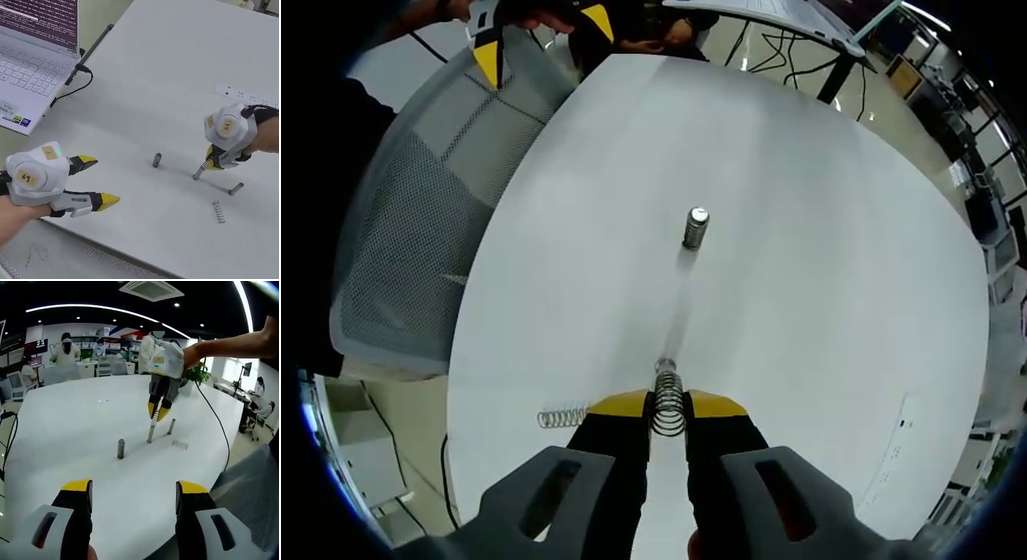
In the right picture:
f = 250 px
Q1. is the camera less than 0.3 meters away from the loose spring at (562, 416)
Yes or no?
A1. yes

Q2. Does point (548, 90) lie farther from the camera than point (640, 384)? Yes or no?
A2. yes

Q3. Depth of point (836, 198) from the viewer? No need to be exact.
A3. 0.23 meters

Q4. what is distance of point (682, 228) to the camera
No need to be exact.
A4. 0.22 meters

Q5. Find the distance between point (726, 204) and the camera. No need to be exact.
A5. 0.23 meters

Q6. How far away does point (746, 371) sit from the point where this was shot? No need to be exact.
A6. 0.20 meters

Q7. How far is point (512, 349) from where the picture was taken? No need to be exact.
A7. 0.20 meters

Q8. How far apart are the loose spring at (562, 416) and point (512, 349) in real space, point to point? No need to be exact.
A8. 0.08 meters

